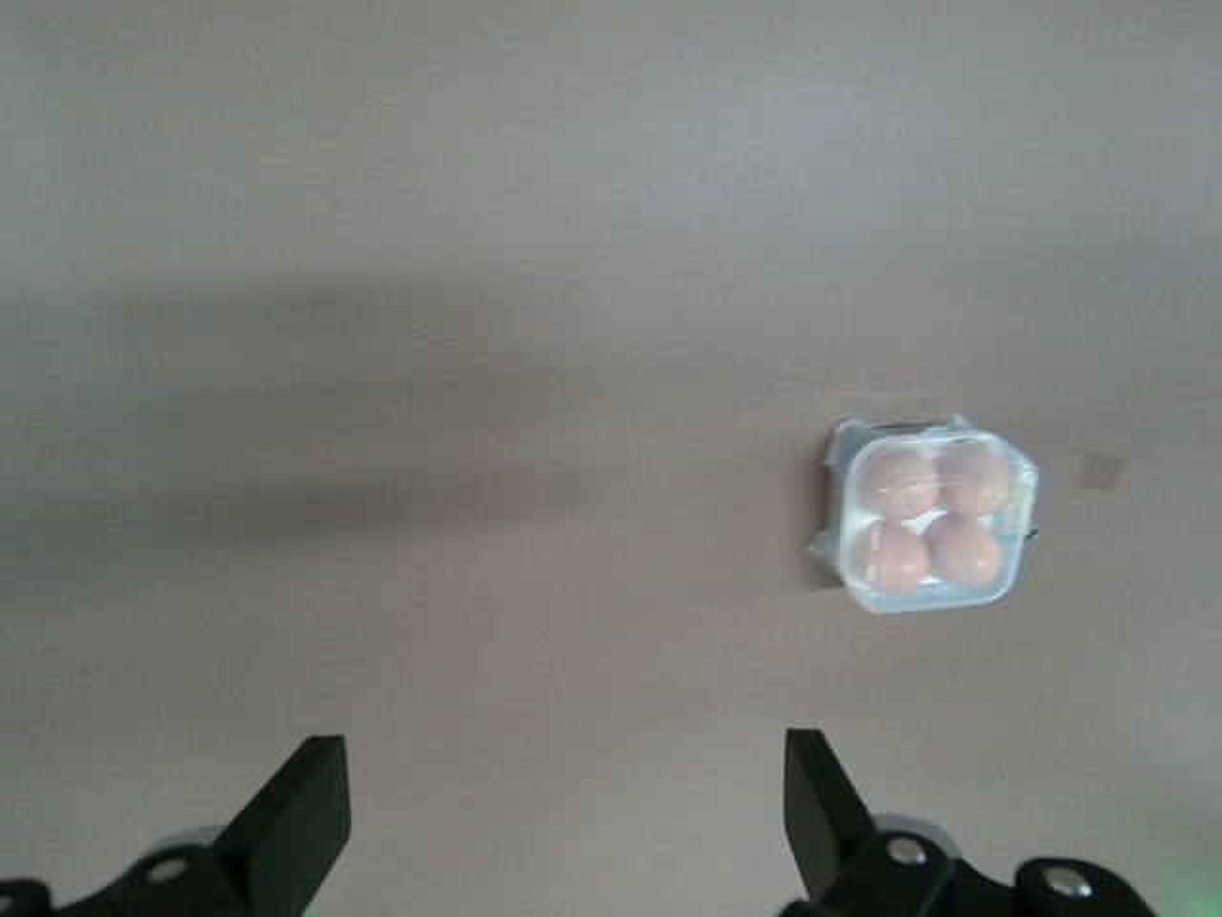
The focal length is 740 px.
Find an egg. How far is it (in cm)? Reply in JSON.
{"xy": [888, 558], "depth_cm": 42.5}
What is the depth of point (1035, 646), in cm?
53.0
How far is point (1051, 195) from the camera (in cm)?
42.5
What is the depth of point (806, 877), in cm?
13.2
